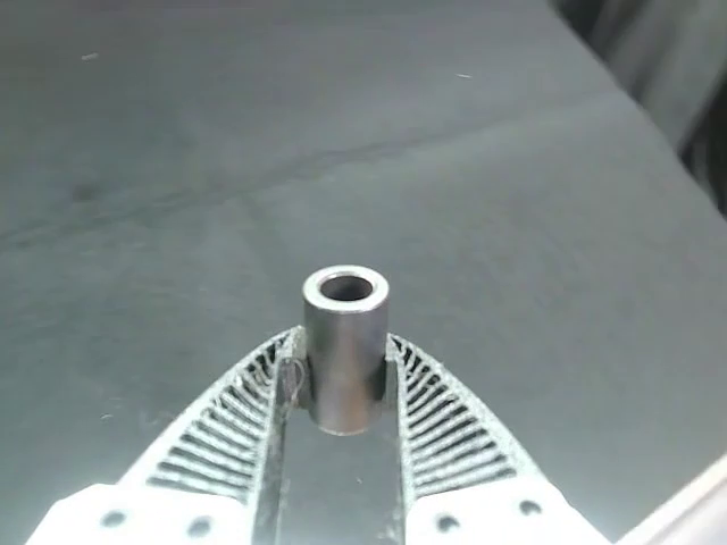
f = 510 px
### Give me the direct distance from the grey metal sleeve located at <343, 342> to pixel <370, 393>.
Straight line: 1.8 centimetres.

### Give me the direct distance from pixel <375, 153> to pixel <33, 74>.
Straight line: 24.1 centimetres.

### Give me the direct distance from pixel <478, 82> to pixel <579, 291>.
Straight line: 20.8 centimetres.

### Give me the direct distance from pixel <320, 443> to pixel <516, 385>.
Straight line: 13.3 centimetres.

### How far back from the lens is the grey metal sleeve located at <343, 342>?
That's 11.8 centimetres.

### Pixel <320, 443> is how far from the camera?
Somewhere near 28.3 centimetres.

